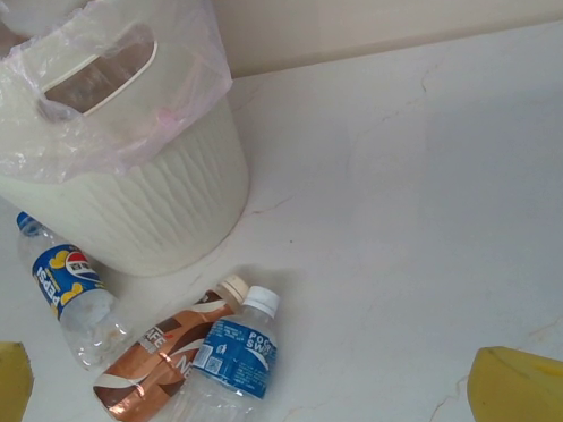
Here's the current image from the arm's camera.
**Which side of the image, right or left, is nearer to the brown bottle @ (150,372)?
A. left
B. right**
A. left

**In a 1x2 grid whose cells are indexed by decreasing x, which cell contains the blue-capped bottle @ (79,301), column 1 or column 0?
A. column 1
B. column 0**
A. column 1

